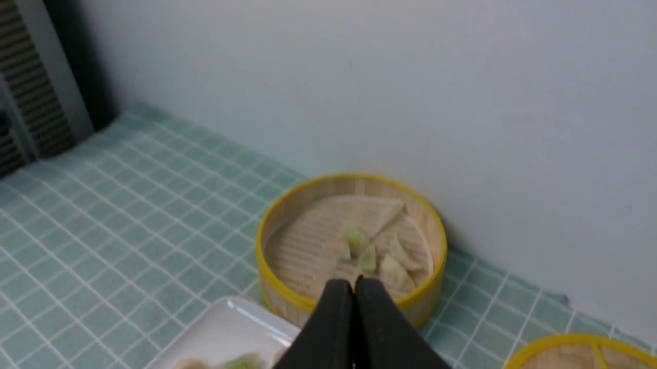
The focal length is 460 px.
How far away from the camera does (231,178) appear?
855 millimetres

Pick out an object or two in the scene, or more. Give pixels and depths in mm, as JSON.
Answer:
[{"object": "steamer", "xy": [277, 287], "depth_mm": 572}, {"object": "plate", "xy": [226, 328], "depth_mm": 595}]

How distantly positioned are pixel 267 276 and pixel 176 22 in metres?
0.514

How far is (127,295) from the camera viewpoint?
0.647 metres

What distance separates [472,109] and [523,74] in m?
0.077

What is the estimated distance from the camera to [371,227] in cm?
70.7

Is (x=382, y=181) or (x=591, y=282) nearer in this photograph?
(x=591, y=282)

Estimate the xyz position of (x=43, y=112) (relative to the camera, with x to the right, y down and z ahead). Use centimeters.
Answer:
(-61.3, -16.7, 97.2)

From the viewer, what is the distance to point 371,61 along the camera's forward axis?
63.5 centimetres

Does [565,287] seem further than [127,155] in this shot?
No

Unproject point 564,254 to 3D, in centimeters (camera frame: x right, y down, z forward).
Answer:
(29.8, 8.1, 61.5)

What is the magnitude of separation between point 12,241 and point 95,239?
0.417 ft

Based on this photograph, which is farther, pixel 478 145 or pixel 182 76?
pixel 182 76

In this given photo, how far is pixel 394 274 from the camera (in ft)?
2.021

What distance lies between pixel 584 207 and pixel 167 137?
0.767 metres

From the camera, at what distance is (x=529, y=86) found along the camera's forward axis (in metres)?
0.529

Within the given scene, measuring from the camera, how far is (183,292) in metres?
0.651

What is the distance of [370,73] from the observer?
64.5 centimetres
